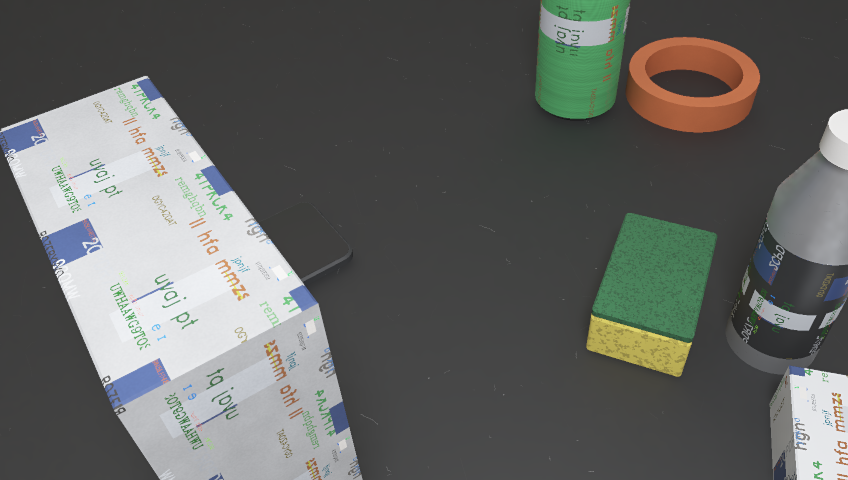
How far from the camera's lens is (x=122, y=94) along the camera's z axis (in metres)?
0.298

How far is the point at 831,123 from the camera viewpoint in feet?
1.112

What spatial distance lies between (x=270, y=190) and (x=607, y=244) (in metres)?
0.252

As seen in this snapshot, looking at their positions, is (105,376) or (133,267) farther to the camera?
(133,267)

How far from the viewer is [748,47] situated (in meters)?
0.664

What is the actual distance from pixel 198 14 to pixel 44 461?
49.8 centimetres

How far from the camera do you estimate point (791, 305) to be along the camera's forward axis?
0.389 m

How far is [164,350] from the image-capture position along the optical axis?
208 millimetres

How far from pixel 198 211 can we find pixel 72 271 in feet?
0.139

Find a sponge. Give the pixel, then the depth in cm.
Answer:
[652,293], 42.6 cm

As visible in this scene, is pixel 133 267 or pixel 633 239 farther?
pixel 633 239

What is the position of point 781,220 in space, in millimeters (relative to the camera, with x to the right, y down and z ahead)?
(176, -10, 368)

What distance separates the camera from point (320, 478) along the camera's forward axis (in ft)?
0.907

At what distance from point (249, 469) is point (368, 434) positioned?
0.176 m

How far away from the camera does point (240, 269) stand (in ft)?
0.746

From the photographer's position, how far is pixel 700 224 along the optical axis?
516 millimetres

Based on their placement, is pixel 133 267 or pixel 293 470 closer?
pixel 133 267

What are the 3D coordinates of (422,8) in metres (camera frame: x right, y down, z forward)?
(-0.002, -0.232, 0.748)
